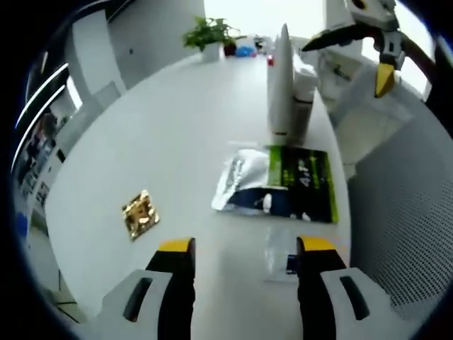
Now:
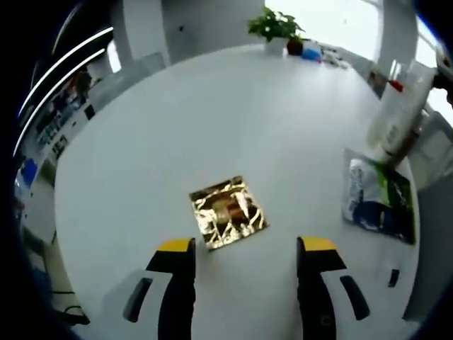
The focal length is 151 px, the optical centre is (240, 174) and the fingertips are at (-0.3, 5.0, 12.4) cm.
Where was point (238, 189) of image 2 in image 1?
[144, 200]
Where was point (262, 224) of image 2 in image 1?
[155, 223]
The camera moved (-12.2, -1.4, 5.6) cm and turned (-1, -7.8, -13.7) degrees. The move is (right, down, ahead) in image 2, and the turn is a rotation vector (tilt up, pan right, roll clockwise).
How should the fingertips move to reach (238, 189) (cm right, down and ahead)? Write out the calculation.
Same point in image 1: (144, 200)
Lens distortion: too large to triangulate
Depth ≈ 15.8 cm
Right of the camera = (x − centre x) × depth / focal length = (238 − 240) × 15.8 / 151 = -0.2 cm
Down from the camera = (y − centre y) × depth / focal length = (189 − 174) × 15.8 / 151 = 1.6 cm
From the fingertips = (right, down, depth) − fingertips = (-0.2, 1.6, 15.8) − (-0.3, 5.0, 12.4) = (0.1, -3.4, 3.4) cm
Is that point where the fingertips would close? no
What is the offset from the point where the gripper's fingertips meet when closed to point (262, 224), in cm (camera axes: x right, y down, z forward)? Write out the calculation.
Same point in image 1: (155, 223)
Lens distortion: too large to triangulate
Depth ≈ 13.4 cm
Right of the camera ≈ 2.0 cm
Down from the camera ≈ 4.6 cm
From the fingertips = (right, down, depth) − fingertips = (2.0, 4.6, 13.4) − (-0.3, 5.0, 12.4) = (2.3, -0.4, 1.0) cm
Is that point where the fingertips would close? maybe
